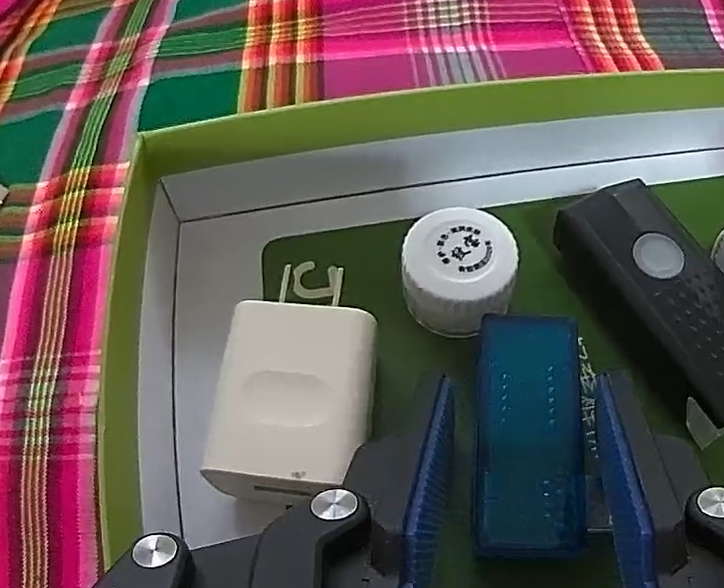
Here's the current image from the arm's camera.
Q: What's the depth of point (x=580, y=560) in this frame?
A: Close to 4.4 inches.
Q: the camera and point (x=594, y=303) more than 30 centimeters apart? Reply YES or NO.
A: NO
